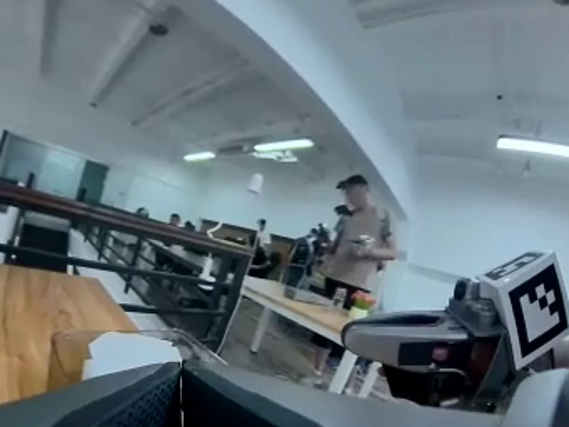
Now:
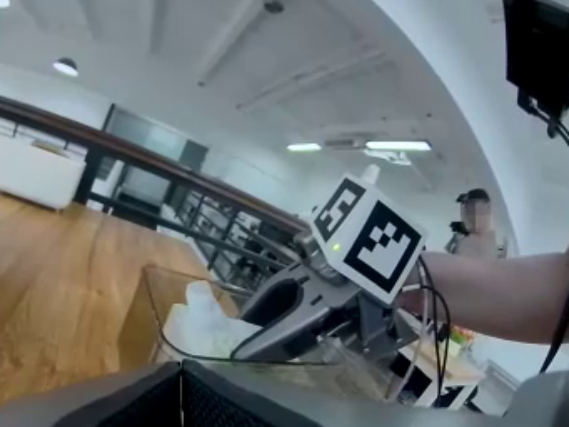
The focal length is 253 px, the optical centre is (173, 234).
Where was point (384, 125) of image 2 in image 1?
[269, 129]
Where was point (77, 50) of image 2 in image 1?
out of view
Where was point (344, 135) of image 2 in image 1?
[234, 142]
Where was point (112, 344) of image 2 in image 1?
hidden
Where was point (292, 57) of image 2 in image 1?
[180, 74]
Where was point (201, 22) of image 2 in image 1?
[90, 44]
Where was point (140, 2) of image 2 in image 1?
[30, 26]
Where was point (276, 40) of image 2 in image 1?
[163, 60]
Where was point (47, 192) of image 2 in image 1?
out of view
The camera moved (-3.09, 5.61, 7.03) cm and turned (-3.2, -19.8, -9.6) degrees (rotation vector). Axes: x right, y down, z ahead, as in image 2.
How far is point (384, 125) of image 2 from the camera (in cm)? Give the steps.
Match in image 1: (269, 129)
Lens distortion: too large to triangulate
Depth ≈ 348.1 cm
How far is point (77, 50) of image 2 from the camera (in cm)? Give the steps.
Match in image 1: out of view, so can't triangulate
Depth ≈ 521.9 cm
